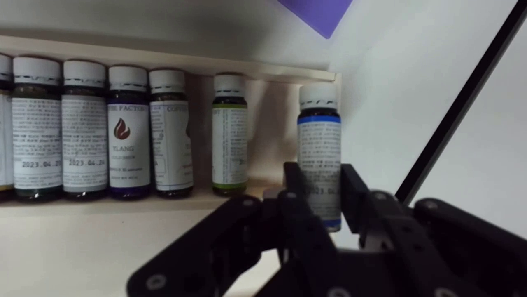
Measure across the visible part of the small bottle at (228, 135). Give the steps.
Physical size ≈ 2.2 cm
Endpoints: (212, 135), (246, 135)
Size in pixels = 246 − 212 = 34 px
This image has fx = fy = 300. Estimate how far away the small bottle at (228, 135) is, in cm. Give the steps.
Distance from the camera = focal length × physical size / size in pixels = 300 × 2.2 / 34 = 19.4 cm
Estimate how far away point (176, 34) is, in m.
0.204
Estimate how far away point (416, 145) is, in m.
0.268
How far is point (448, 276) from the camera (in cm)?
7.5
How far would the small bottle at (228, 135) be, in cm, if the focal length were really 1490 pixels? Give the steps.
Distance from the camera = focal length × physical size / size in pixels = 1490 × 2.2 / 34 = 96.4 cm
